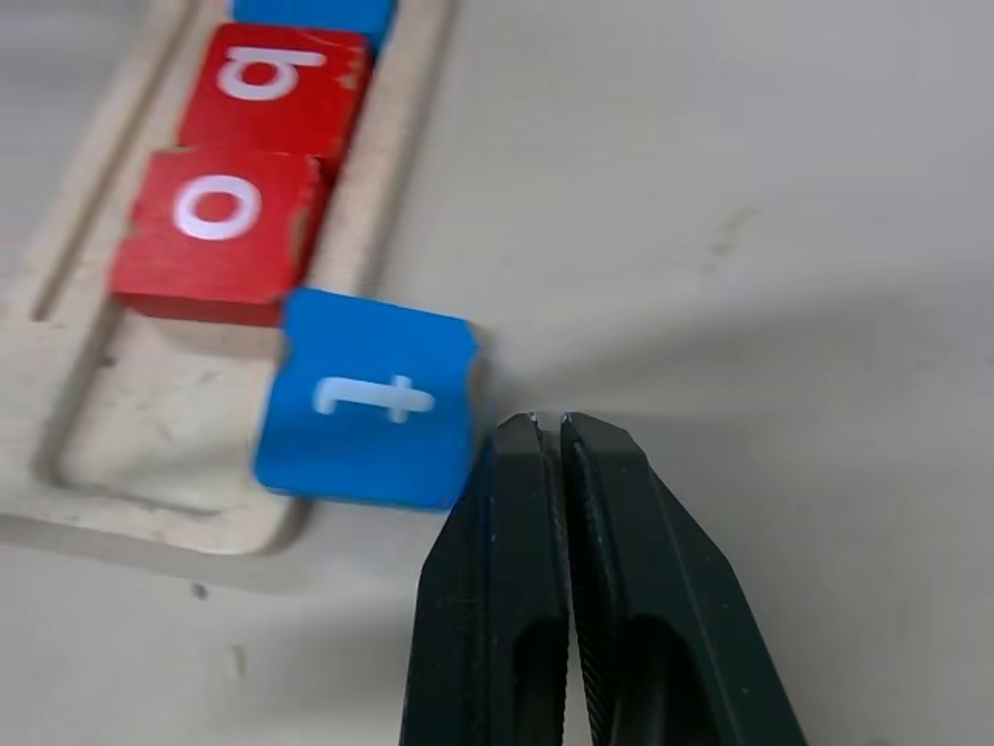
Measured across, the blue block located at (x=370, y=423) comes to 32 mm.
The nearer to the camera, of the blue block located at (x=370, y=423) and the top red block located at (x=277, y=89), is the blue block.
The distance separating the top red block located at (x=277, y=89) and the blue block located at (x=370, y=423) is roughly 70 mm.
